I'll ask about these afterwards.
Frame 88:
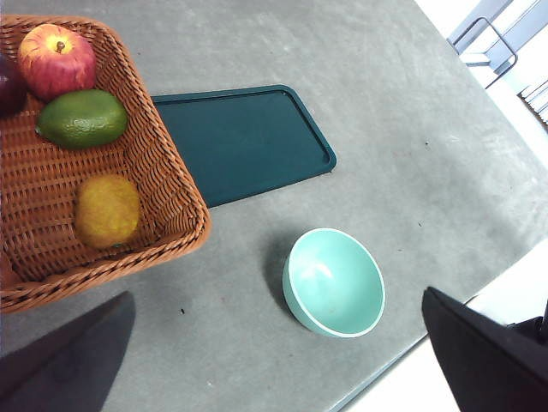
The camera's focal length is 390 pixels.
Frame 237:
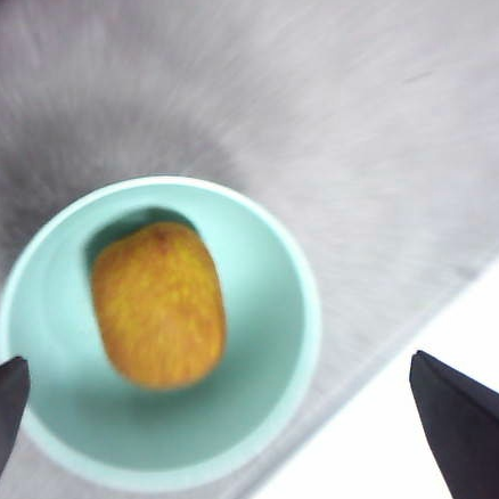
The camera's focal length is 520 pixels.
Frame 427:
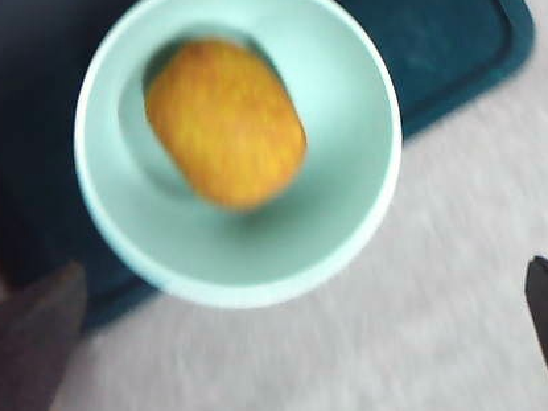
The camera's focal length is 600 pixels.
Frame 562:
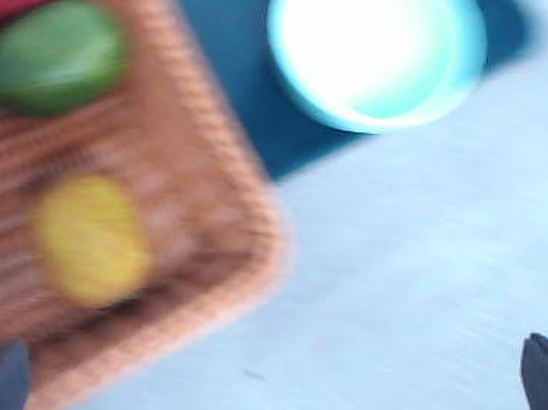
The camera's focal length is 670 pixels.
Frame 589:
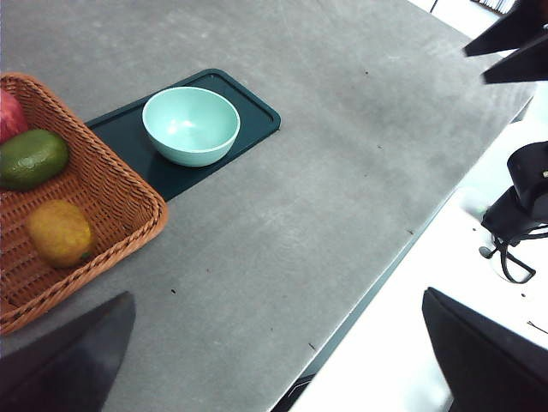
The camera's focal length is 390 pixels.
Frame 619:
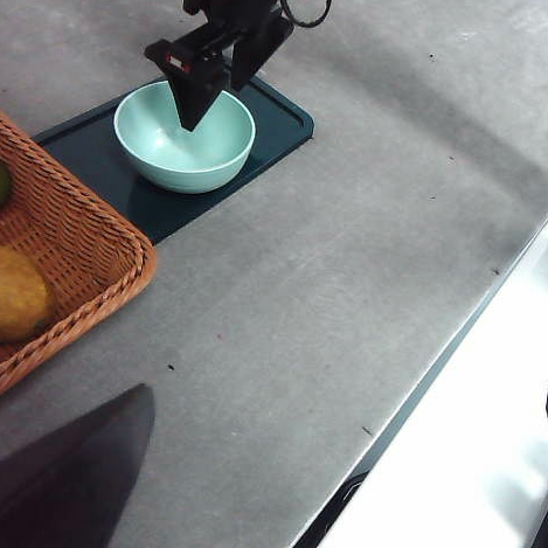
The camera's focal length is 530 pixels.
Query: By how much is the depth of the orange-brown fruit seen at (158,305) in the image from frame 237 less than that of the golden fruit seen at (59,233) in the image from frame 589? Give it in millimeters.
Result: 166 mm
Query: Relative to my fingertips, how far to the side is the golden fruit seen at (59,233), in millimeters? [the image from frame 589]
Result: left 210 mm
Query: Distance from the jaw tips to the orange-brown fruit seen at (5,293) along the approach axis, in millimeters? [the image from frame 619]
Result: roughly 222 mm
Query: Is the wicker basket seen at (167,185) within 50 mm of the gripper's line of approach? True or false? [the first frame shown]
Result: false
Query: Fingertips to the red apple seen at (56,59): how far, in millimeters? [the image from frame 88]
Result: roughly 366 mm
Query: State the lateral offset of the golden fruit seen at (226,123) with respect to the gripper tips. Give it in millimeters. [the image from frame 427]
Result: left 34 mm
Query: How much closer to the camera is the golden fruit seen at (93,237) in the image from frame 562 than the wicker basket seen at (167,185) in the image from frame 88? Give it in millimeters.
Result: 52 mm
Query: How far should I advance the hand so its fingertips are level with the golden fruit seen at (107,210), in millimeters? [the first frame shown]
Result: roughly 211 mm
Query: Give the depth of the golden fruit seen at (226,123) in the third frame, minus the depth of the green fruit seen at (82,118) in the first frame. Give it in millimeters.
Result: -134 mm
